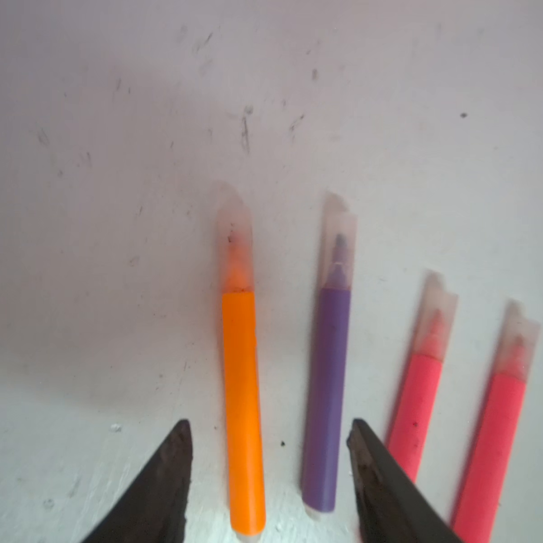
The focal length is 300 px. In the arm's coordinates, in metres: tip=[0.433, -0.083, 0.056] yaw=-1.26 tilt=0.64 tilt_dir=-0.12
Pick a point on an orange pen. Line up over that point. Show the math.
Orange pen: pixel (243, 413)
Spot straight below the gripper: (242, 404)
Offset right in the image ≈ 0.000 m
Offset up in the image ≈ -0.003 m
Image right, in the arm's axes = (cos(yaw), sin(yaw)) = (cos(-1.26), sin(-1.26)) = (0.306, -0.952)
Image up, in the arm's axes = (-sin(yaw), cos(yaw)) = (0.952, 0.306)
Move = offset right * image right + offset up * image up = 0.000 * (0.306, -0.952) + (-0.003) * (0.952, 0.306) = (-0.003, -0.001) m
Goal = tip + move = (0.433, -0.083) + (-0.003, -0.001) = (0.430, -0.084) m
Length of the move = sqrt((-0.003)^2 + (-0.001)^2) = 0.003 m
Lined up before the move (within 0.02 m)? 0.003 < 0.02, so yes
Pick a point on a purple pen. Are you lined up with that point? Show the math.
Purple pen: pixel (326, 399)
Spot straight below the gripper: (242, 404)
Offset right in the image ≈ 0.040 m
Offset up in the image ≈ -0.001 m
Image right, in the arm's axes = (cos(yaw), sin(yaw)) = (cos(-1.26), sin(-1.26)) = (0.306, -0.952)
Image up, in the arm's axes = (-sin(yaw), cos(yaw)) = (0.952, 0.306)
Move = offset right * image right + offset up * image up = 0.040 * (0.306, -0.952) + (-0.001) * (0.952, 0.306) = (0.011, -0.038) m
Goal = tip + move = (0.433, -0.083) + (0.011, -0.038) = (0.444, -0.121) m
Length of the move = sqrt(0.011^2 + (-0.038)^2) = 0.040 m
Lined up (within 0.02 m)? 0.040 >= 0.02, so no
